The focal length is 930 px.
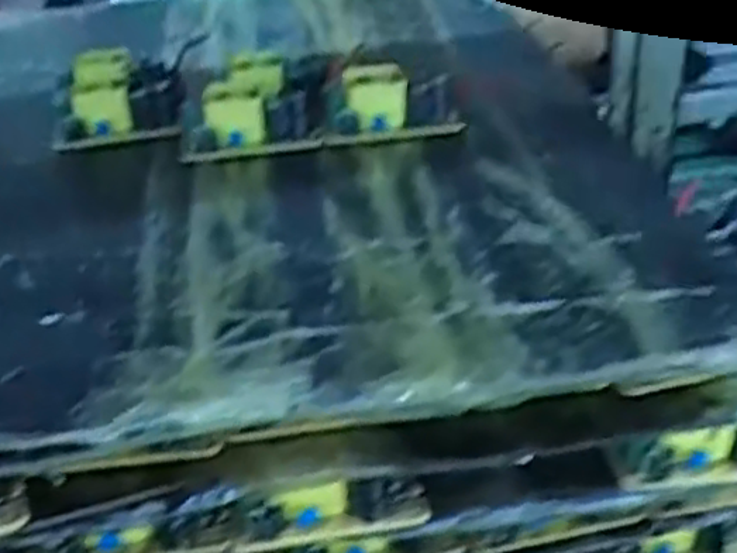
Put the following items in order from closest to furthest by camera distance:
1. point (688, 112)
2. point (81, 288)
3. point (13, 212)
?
point (81, 288)
point (13, 212)
point (688, 112)

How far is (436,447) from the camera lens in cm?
30.1

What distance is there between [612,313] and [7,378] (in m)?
0.192

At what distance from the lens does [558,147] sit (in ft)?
1.349

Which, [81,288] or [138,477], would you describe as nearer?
[138,477]

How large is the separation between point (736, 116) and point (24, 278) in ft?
2.464

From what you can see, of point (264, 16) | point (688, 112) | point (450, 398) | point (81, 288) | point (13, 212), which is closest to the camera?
point (450, 398)

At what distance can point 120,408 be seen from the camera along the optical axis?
27.0 centimetres

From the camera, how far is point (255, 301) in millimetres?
316

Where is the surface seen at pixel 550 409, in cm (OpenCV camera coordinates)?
(6.0, 4.4, 30.8)

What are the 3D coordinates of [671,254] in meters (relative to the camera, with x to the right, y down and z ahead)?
(0.106, -0.008, 0.329)

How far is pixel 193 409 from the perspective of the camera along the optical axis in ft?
0.882

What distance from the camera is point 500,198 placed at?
14.59 inches

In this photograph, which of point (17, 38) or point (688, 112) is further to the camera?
point (688, 112)

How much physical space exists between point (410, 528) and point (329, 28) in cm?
36.6

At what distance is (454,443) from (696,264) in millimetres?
105

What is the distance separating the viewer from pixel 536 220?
1.161 feet

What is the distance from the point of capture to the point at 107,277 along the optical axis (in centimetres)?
33.5

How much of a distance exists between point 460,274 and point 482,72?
0.204 metres

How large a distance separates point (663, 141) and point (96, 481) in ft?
1.748

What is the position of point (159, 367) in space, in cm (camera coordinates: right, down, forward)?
(-6.5, 2.8, 28.6)

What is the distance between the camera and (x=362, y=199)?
0.378 m

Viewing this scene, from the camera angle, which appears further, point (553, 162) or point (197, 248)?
point (553, 162)
